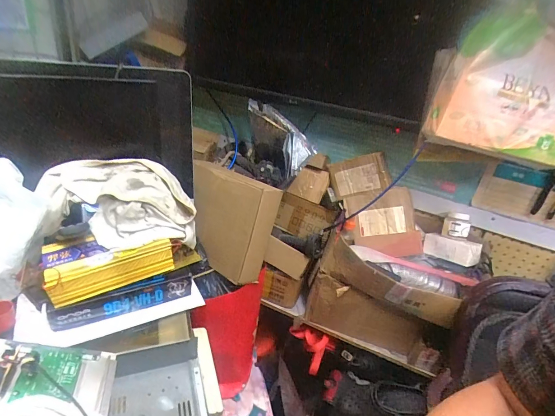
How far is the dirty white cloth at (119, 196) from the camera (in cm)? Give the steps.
Edges: (46, 213), (196, 210)
Real size ~ 31.2 cm
Apparent size = sqrt((196 - 46)**2 + (213 - 210)**2) = 150 px
Focal length ~ 320 px
Distance = focal length * real size / apparent size = 320 * 31.2 / 150 = 66.6 cm
